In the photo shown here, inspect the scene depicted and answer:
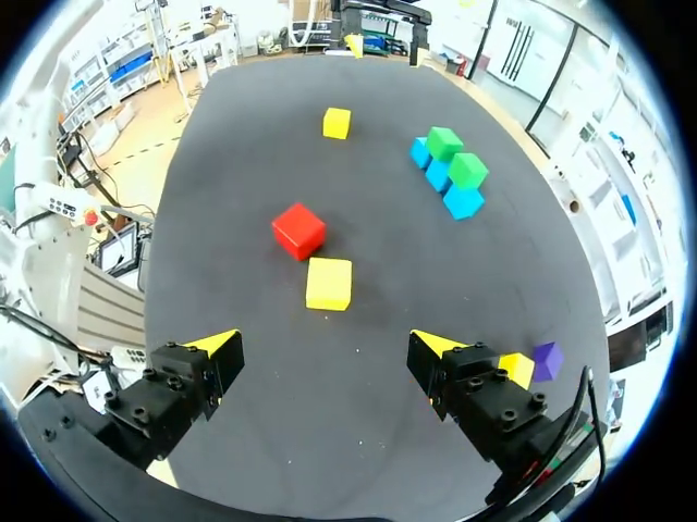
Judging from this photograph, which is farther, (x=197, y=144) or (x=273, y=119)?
(x=273, y=119)

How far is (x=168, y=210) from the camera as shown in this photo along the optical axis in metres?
0.209

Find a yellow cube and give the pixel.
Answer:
(520, 371)

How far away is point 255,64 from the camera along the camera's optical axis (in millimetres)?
425

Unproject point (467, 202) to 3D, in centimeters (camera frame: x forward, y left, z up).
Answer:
(20.5, -13.7, 5.2)

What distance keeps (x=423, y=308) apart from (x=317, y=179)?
16.5 centimetres

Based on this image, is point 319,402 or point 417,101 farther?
point 417,101

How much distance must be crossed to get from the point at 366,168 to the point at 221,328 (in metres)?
0.222

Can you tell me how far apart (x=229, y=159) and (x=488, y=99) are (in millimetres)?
4020

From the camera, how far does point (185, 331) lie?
0.514ft

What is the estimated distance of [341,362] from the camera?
0.158 metres

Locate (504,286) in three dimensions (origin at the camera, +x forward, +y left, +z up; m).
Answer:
(0.194, -0.181, -0.035)

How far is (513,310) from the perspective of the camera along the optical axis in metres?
0.182

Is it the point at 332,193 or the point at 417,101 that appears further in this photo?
the point at 417,101

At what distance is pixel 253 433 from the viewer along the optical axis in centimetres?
12.6

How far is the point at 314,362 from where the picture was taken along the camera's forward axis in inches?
6.17

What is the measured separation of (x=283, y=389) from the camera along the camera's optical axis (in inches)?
5.72

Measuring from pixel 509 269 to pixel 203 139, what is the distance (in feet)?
1.421
